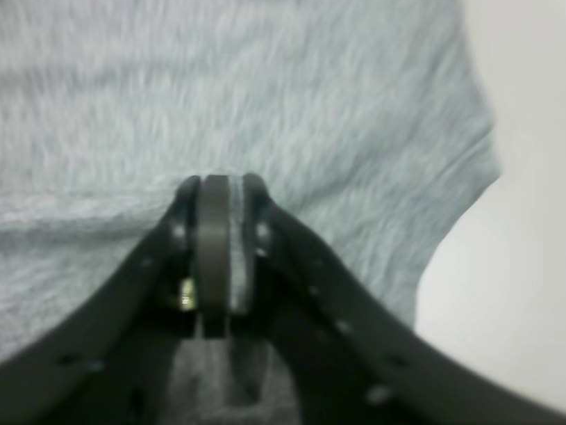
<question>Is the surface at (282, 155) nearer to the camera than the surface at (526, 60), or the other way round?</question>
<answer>The surface at (282, 155).</answer>
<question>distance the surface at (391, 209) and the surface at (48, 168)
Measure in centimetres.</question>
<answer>15.3 centimeters.</answer>
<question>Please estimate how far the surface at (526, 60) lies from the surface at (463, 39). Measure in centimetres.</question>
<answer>3.5 centimeters.</answer>
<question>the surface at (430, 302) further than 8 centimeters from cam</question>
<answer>Yes.</answer>
